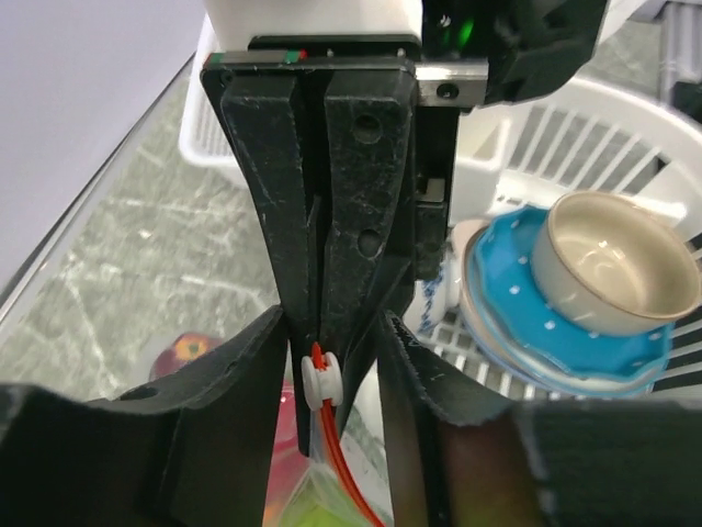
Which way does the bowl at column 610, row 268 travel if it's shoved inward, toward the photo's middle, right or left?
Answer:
left
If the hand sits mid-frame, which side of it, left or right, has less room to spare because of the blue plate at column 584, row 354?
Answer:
right
